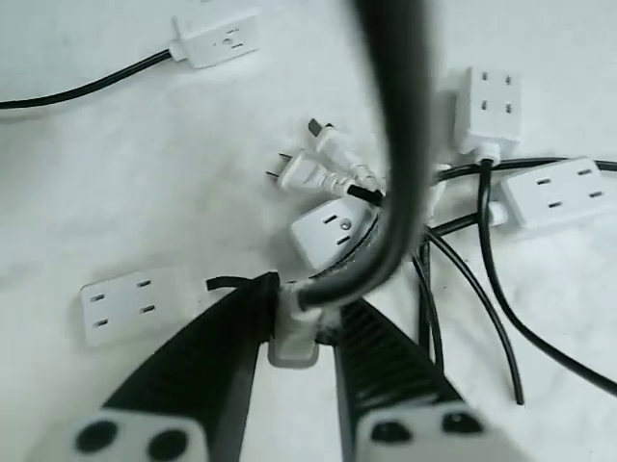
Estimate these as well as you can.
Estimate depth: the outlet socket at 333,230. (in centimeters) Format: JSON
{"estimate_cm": 20.5}

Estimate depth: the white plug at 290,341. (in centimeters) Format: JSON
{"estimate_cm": 11.9}

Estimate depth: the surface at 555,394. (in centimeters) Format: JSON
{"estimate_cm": 19.3}

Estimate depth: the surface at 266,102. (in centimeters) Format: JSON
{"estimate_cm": 26.4}

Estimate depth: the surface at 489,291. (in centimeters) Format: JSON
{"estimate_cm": 21.0}

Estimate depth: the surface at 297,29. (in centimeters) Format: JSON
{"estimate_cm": 28.3}

